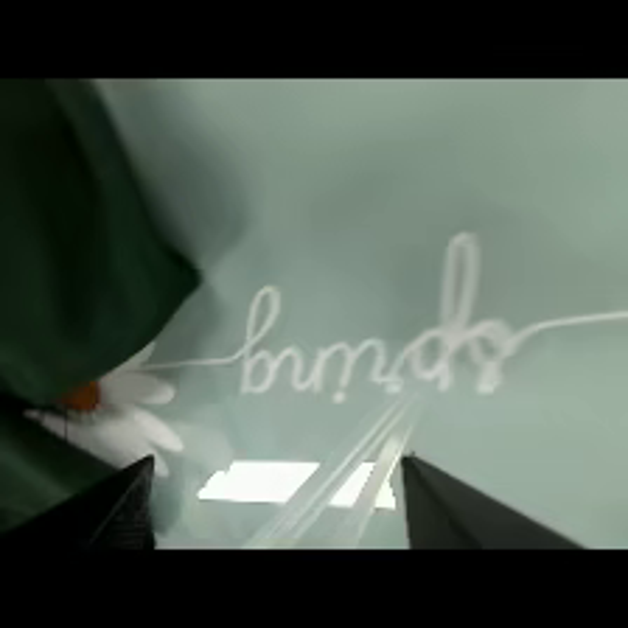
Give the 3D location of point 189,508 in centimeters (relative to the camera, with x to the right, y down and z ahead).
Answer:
(-3.9, 7.5, 30.3)

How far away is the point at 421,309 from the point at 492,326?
0.021 meters

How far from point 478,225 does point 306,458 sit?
113 millimetres

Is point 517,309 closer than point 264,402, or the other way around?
point 517,309

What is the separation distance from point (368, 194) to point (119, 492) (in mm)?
110

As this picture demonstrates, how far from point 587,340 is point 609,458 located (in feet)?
0.121

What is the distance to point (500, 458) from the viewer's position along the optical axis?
0.666 feet

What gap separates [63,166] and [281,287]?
9.7cm

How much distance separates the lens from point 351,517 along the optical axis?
0.249m

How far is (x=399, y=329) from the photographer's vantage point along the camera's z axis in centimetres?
20.4

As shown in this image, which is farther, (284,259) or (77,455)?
(77,455)

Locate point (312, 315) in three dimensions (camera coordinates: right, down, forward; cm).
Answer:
(1.4, -1.1, 21.9)

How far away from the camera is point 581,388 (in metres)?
0.181

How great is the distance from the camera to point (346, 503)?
24.7cm

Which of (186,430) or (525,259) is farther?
(186,430)

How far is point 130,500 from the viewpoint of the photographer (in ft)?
0.547

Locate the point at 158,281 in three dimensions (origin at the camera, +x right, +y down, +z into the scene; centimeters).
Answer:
(-4.3, -2.5, 24.0)

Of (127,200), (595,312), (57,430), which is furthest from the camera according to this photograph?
(57,430)

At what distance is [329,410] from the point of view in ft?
0.762

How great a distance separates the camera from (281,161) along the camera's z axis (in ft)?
0.661

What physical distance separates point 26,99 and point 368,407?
166mm

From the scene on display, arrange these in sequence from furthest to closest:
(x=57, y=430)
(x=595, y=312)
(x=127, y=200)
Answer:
1. (x=57, y=430)
2. (x=127, y=200)
3. (x=595, y=312)

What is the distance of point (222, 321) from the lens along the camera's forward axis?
0.242 metres
